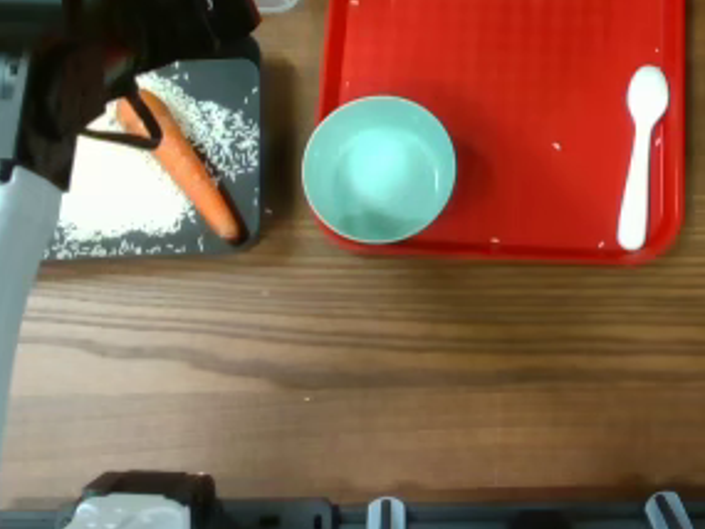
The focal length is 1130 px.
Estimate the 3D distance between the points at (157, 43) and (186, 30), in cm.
1.7
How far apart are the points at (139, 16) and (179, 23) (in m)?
0.034
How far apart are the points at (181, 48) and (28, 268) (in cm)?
19.2
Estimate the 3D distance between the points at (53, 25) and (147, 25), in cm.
13.3
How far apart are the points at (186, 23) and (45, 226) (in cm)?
18.3
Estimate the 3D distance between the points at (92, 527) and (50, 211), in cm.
24.5
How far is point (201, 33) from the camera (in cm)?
61.4
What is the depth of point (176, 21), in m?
0.612
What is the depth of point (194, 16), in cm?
61.1
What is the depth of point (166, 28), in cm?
61.3
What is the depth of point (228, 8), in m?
0.631
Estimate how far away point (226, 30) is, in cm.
63.4
